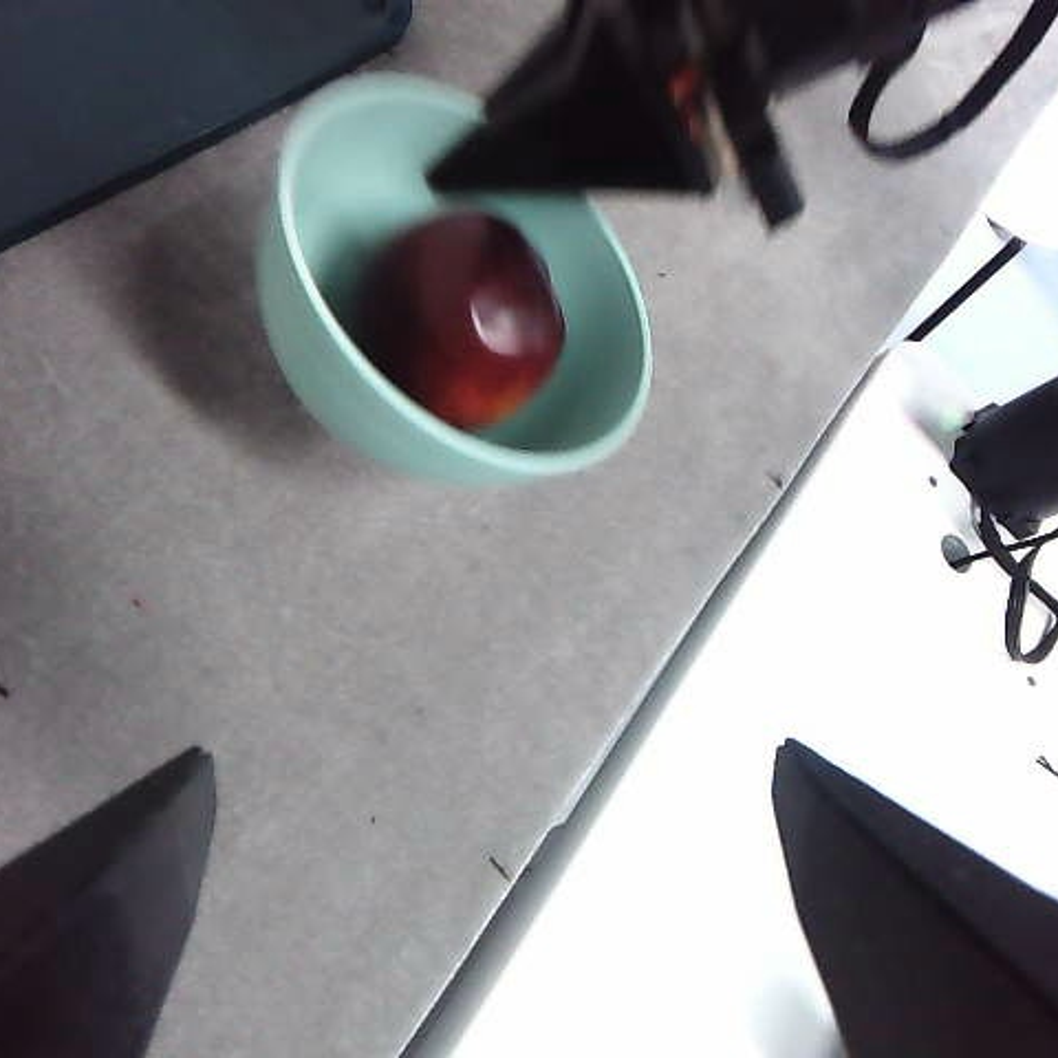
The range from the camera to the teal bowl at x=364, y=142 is 29.8 cm.
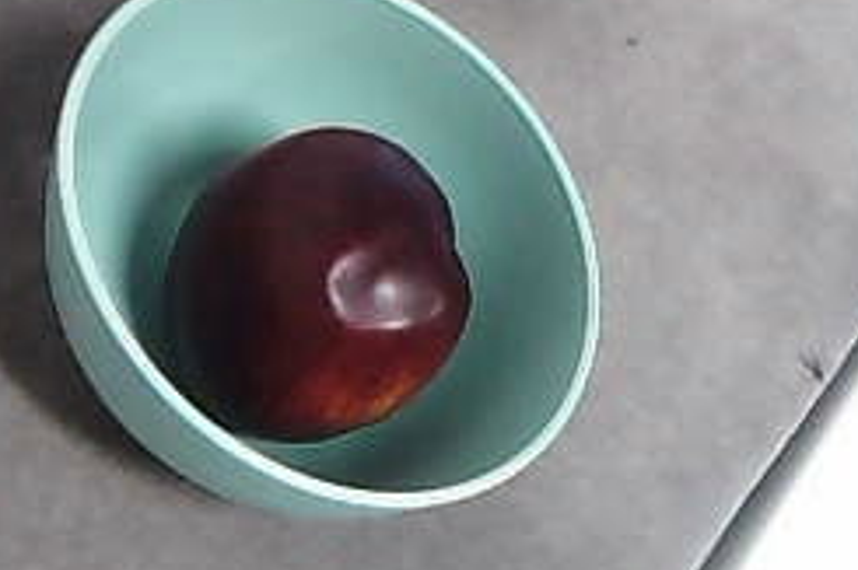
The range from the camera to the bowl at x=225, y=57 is 34.6 cm.
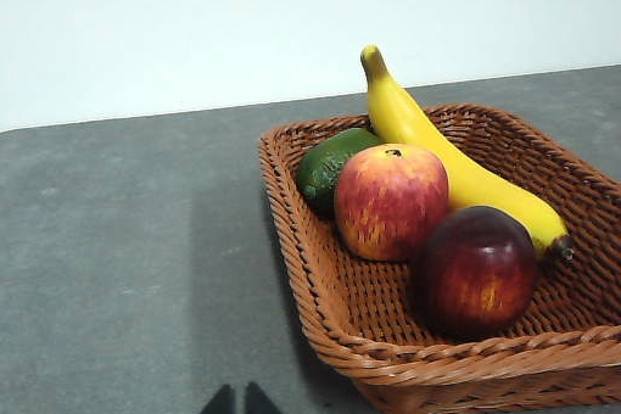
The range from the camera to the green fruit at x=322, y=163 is 39.1 cm.
